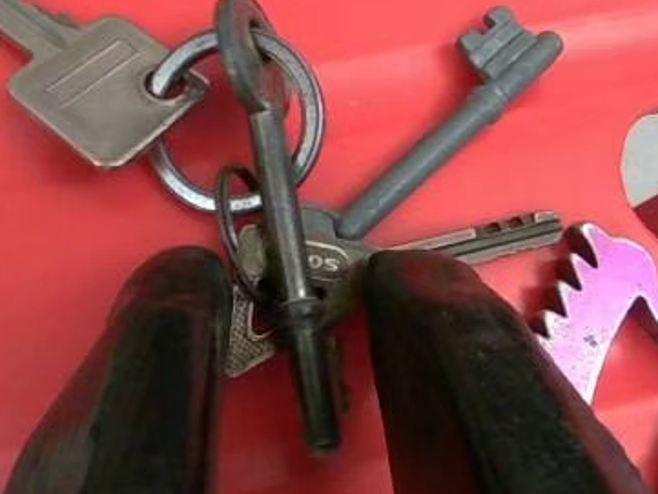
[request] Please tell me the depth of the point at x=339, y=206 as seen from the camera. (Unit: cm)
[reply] 11.2
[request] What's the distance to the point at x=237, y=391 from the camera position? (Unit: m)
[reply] 0.103
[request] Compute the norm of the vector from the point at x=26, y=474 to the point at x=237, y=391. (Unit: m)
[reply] 0.044
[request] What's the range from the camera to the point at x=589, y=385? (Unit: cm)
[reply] 11.2
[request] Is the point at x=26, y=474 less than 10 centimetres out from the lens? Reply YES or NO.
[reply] YES
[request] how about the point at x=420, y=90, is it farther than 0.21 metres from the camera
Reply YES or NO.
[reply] NO
